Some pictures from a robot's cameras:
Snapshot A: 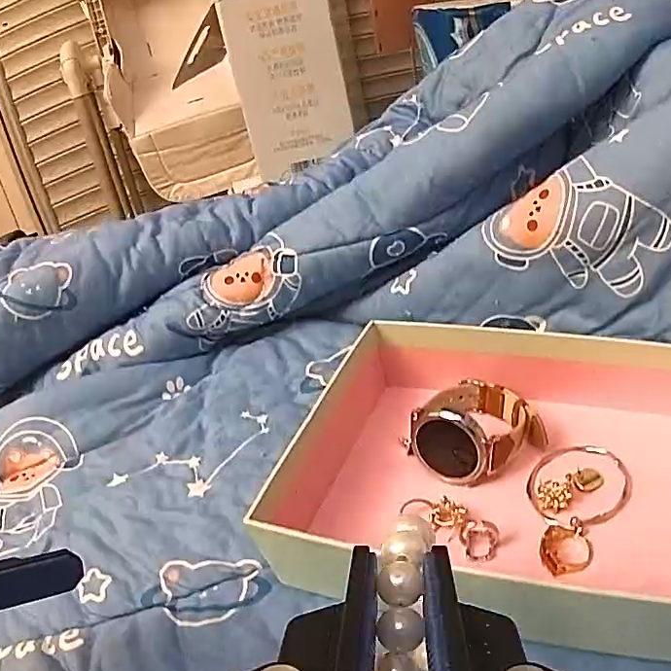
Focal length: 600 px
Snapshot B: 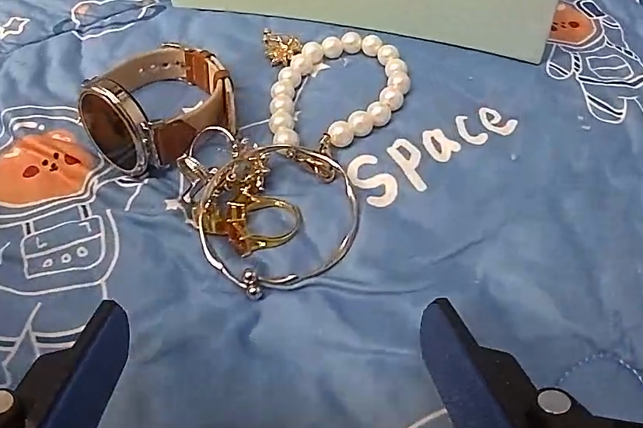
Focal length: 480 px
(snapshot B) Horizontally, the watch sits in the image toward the left.
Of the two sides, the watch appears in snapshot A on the right.
